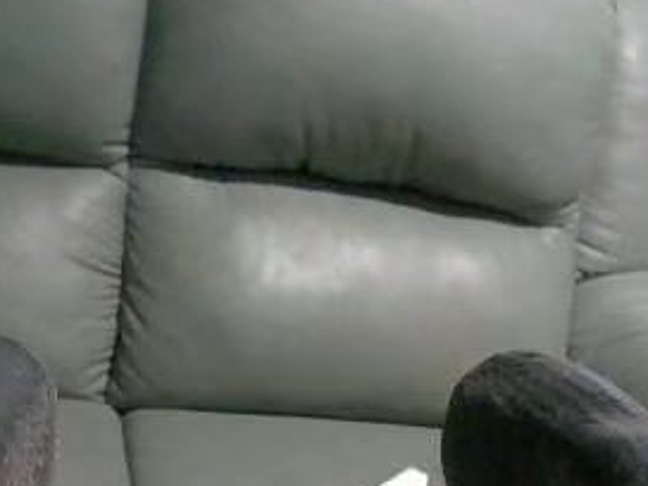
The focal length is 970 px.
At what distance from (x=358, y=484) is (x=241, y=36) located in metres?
0.459

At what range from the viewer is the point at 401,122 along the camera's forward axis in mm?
1058

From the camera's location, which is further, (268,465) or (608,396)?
(268,465)

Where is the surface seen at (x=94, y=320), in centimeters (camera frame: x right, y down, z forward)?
(-23.7, 8.0, 98.4)

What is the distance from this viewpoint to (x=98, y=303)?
0.990 m

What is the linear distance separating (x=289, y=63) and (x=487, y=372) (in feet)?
3.058

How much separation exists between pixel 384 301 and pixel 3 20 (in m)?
0.483

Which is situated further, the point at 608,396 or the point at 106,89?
the point at 106,89

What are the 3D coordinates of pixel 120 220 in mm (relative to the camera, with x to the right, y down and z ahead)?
(-215, -24, 1018)

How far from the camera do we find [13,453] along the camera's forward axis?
0.077 m

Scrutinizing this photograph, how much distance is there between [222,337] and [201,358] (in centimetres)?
3.1

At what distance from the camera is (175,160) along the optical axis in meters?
1.036

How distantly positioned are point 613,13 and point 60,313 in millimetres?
730

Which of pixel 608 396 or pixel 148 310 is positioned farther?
pixel 148 310

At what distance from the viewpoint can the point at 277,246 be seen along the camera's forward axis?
3.389 ft

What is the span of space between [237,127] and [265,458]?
0.344 metres

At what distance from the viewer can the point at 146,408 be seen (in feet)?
3.252

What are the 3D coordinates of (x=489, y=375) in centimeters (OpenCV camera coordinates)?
(1.6, 1.3, 10.0)

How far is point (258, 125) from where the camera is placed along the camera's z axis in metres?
1.025

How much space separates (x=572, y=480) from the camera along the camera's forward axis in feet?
0.260

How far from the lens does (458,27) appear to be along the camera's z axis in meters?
1.059
